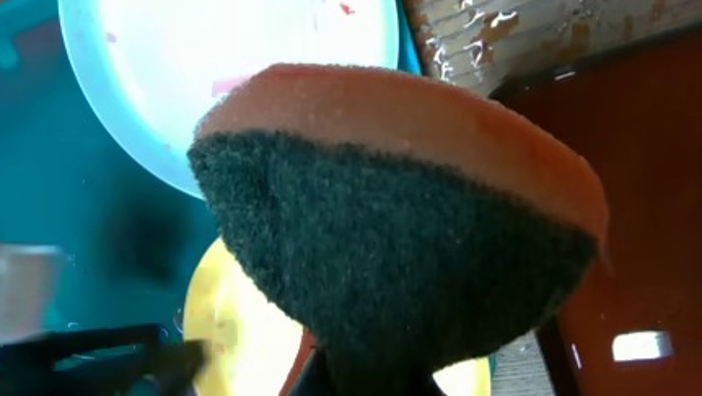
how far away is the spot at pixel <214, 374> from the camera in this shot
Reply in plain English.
Along the camera's viewing axis, the spot at pixel <214, 374> is 34.9 cm out.

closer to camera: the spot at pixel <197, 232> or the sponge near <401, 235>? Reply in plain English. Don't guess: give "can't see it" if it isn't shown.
Checking the spot at pixel <197, 232> against the sponge near <401, 235>, the one with less depth is the sponge near <401, 235>.

